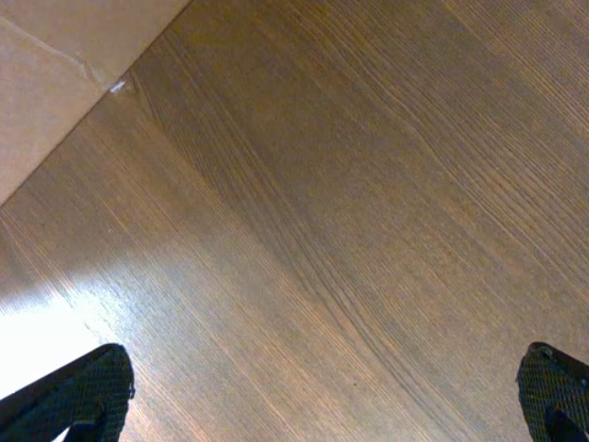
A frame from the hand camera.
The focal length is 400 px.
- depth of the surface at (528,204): 0.333 m
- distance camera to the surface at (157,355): 0.414 m
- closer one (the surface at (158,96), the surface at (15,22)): the surface at (15,22)
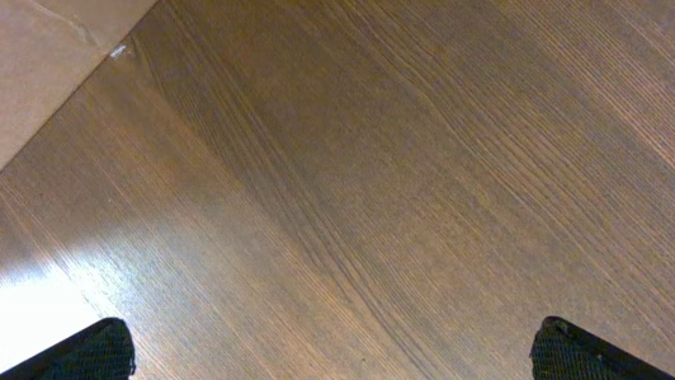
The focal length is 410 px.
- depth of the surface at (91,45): 0.397 m
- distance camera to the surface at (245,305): 0.387 m
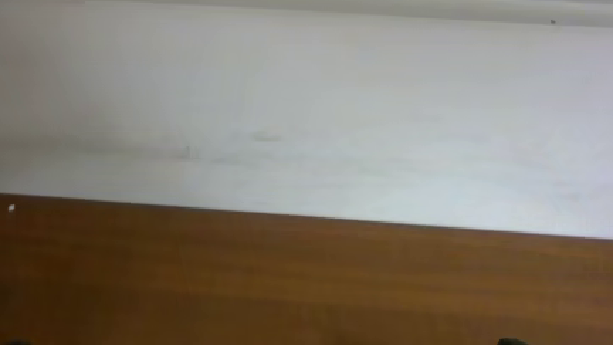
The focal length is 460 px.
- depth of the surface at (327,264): 0.703 m
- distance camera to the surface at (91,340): 0.592 m
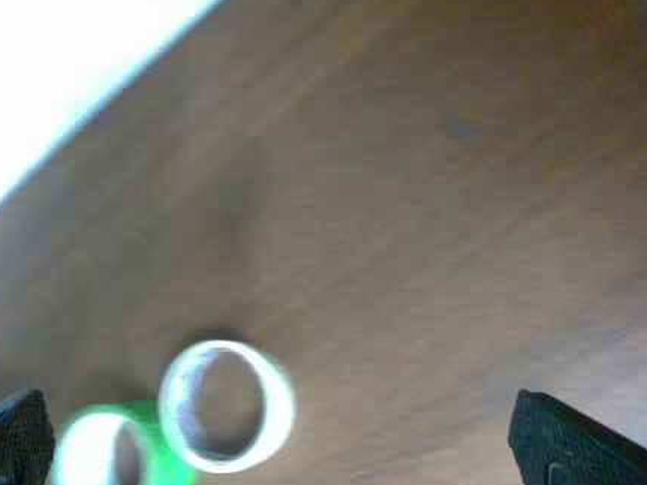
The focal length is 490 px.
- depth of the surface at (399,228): 0.355 m
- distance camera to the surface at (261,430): 0.353 m
